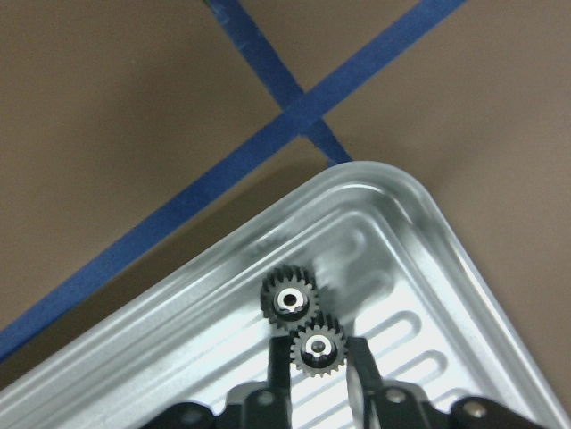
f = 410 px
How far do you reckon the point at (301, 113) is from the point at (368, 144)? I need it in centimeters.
2.7 centimeters.
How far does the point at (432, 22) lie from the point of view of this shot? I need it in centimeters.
14.2 centimeters.
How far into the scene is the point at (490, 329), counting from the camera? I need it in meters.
0.159 meters.
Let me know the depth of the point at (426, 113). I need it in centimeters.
14.8 centimeters.
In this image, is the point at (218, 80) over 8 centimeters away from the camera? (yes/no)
Yes.
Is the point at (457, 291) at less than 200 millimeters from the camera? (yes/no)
Yes.
